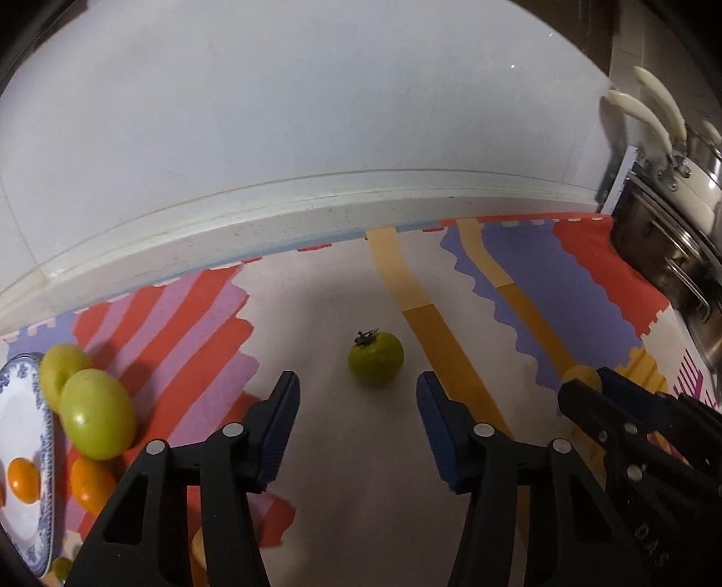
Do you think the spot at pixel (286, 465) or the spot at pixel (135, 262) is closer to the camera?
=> The spot at pixel (286, 465) is closer.
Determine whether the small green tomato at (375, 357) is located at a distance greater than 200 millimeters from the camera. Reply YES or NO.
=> NO
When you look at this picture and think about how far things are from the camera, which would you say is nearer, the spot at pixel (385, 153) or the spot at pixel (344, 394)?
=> The spot at pixel (344, 394), it seems.
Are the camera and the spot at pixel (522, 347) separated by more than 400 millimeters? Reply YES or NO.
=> NO
